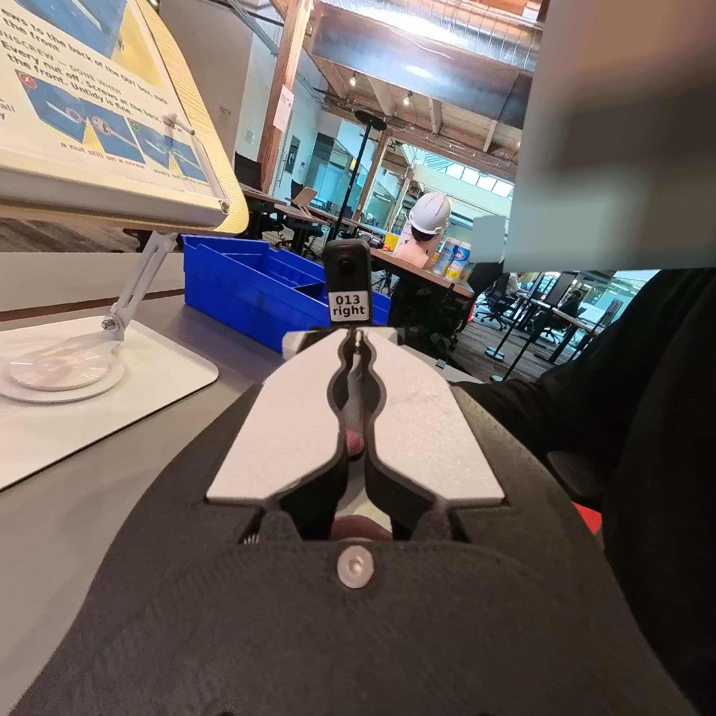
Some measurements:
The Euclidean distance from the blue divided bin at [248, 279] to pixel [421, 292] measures 197.2 cm.
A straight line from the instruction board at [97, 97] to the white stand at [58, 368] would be 21.1 cm long.
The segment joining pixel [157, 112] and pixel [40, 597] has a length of 34.8 cm.
